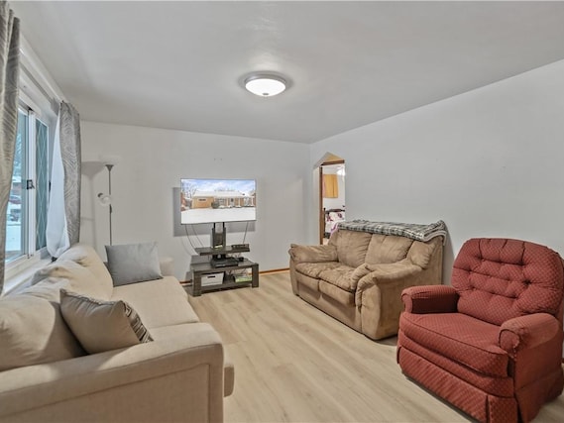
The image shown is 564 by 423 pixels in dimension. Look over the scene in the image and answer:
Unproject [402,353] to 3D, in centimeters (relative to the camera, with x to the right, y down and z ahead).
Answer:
(88, 103, 221)

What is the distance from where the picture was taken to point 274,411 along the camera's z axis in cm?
189

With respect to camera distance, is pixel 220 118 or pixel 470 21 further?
pixel 220 118

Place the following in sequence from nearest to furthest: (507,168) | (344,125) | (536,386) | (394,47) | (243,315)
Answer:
(536,386) < (394,47) < (507,168) < (243,315) < (344,125)

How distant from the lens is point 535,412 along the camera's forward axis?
1.77 metres

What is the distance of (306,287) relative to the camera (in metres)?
3.77

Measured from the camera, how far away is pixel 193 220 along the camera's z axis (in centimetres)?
442

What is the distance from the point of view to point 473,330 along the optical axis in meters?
1.94

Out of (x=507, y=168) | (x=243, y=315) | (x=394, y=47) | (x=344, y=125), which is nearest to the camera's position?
(x=394, y=47)

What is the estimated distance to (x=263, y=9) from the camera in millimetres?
1713

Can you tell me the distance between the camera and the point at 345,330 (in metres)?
3.05

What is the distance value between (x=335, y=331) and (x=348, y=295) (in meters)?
0.38

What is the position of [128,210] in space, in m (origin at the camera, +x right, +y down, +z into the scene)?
(-2.17, -0.01, 4.36)

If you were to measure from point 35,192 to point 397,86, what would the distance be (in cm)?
346

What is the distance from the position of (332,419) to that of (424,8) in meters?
2.42

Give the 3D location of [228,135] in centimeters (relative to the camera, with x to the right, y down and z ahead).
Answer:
(-86, -123, 494)

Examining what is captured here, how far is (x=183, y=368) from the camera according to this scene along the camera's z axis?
1.32 metres

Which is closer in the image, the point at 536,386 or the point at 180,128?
the point at 536,386

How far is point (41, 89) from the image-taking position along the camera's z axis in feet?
8.26

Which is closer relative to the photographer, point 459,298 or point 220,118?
point 459,298

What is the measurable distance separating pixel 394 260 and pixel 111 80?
324 centimetres

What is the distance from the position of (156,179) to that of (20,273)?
240 centimetres

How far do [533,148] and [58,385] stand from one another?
3.44 metres
